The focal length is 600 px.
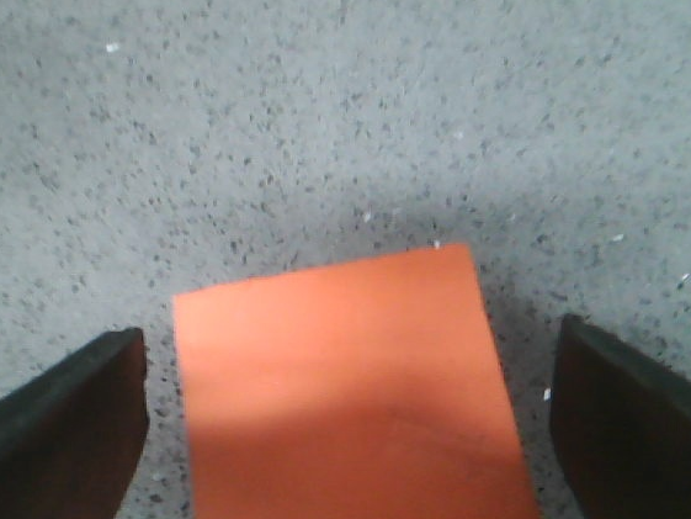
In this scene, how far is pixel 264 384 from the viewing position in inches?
4.41

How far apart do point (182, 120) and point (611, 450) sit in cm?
16.0

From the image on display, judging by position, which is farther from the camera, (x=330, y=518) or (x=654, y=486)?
(x=330, y=518)

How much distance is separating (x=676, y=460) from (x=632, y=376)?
12 millimetres

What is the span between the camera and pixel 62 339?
175 millimetres

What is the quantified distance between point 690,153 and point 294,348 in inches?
6.14

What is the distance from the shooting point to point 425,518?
105 millimetres

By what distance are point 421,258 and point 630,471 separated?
5.3 cm

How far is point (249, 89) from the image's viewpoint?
0.660ft

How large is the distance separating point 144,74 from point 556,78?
0.459ft

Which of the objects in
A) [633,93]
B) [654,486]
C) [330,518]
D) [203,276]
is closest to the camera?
[654,486]

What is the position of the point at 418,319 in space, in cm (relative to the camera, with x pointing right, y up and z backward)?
(1.4, -1.2, -11.7)

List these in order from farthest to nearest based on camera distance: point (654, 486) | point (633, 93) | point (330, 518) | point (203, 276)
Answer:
point (633, 93) → point (203, 276) → point (330, 518) → point (654, 486)

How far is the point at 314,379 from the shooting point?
11.3 cm

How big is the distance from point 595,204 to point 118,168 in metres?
0.151

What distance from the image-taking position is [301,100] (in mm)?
200

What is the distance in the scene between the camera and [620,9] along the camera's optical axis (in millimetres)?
214

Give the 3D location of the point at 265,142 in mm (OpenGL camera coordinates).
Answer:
(-26, 38, -195)

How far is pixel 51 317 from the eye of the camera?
0.580ft

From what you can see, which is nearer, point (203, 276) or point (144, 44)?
point (203, 276)

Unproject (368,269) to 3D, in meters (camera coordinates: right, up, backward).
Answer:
(0.005, -0.002, -0.121)

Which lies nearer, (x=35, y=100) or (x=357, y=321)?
(x=357, y=321)

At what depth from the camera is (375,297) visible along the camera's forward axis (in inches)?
4.66
